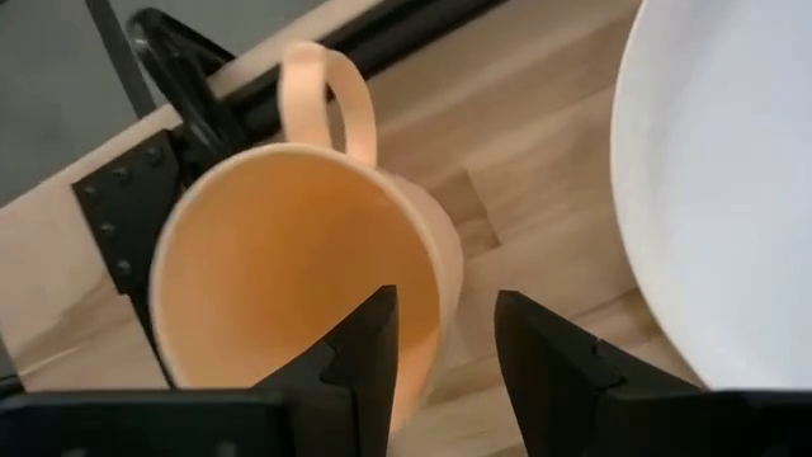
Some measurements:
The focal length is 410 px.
* **left or right from the fingertips to the white plate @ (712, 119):** right
* **the white plate vertical misalignment, end effector frame (mm; use signs: + is up):** +40
* **forward distance from the fingertips along the approach axis to the white plate (mm):** 99
